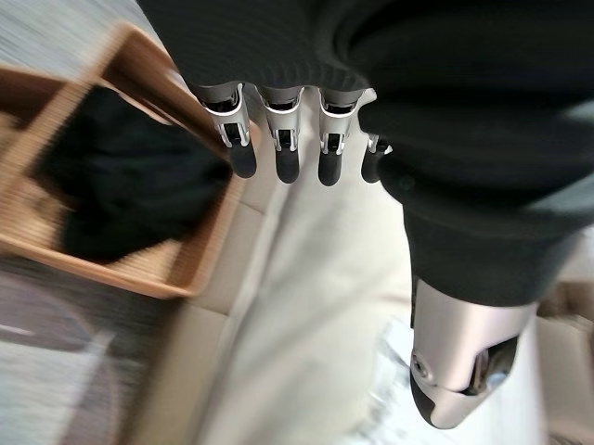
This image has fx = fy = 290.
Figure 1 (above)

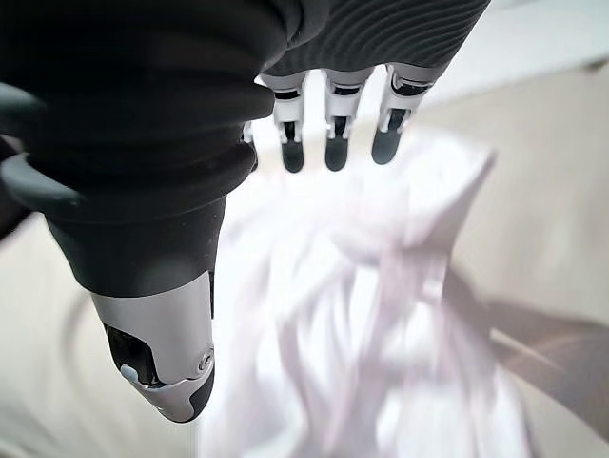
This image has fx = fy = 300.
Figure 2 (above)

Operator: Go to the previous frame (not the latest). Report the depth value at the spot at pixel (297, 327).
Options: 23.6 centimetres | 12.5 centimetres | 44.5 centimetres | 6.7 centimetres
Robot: 44.5 centimetres
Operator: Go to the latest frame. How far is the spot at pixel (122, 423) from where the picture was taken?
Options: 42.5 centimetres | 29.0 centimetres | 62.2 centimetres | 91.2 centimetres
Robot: 29.0 centimetres
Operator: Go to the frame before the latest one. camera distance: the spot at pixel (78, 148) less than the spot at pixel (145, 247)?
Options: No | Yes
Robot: Yes
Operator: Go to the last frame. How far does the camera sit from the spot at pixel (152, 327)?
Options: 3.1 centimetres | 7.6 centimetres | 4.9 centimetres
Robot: 7.6 centimetres
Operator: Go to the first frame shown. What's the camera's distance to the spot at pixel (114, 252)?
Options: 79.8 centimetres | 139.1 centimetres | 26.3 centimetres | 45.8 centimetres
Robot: 45.8 centimetres
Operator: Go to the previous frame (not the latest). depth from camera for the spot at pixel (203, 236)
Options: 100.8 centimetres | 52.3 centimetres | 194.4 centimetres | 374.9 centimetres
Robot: 52.3 centimetres
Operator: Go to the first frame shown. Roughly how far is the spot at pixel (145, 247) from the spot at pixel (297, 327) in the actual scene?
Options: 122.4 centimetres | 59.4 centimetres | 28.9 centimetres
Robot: 28.9 centimetres
